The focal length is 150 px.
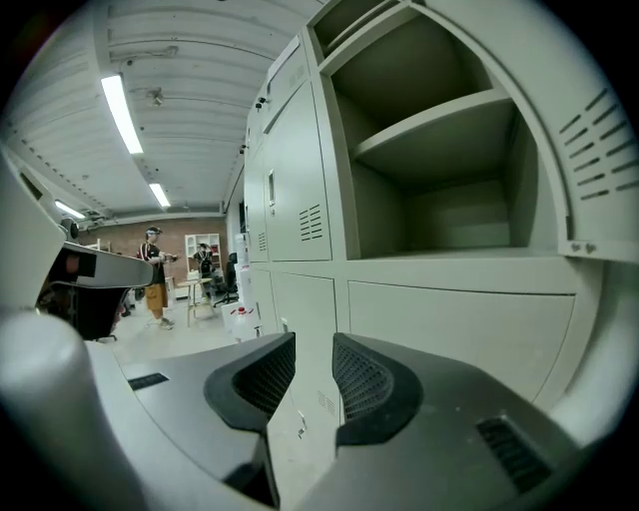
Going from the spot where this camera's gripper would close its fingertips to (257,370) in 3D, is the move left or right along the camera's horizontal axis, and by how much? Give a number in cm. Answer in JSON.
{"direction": "left", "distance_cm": 2.0}

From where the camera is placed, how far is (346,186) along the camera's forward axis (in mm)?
220

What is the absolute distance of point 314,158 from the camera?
25.3 centimetres

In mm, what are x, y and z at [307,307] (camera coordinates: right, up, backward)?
(-17, -103, -323)

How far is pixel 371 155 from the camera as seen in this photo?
23.7 centimetres

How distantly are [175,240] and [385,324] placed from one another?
5.392 meters

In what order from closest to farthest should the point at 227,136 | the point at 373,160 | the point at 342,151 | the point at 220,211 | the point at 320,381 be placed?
the point at 342,151 < the point at 373,160 < the point at 320,381 < the point at 227,136 < the point at 220,211

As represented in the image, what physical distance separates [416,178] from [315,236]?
0.338m

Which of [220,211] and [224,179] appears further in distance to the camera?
[220,211]

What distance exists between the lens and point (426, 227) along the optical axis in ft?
1.451

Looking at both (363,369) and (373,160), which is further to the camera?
(373,160)

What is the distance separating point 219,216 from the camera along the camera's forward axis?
13.149 feet

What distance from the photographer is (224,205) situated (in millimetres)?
3911

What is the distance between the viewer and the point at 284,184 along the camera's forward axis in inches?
13.81

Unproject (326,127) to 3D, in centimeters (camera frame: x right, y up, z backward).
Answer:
(2.1, 23.7, -21.5)

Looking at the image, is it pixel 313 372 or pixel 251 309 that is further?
pixel 251 309

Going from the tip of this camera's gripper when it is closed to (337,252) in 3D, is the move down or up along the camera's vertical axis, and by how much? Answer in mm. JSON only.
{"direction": "up", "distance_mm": 67}

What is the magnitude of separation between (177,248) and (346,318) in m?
5.279

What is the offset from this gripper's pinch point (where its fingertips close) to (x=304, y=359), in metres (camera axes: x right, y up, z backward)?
(-0.022, -0.214, -0.260)

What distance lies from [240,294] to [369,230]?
6.451ft

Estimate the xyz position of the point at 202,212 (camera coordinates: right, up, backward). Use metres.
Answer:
(-3.288, 1.439, -3.706)

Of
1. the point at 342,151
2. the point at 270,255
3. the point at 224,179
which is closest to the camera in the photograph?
the point at 342,151

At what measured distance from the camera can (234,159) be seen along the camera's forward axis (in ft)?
7.595

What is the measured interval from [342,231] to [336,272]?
6.7 centimetres

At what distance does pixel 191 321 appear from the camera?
7.118 ft

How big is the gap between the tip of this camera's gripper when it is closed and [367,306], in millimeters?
123

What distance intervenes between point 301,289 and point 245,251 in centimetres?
175.7
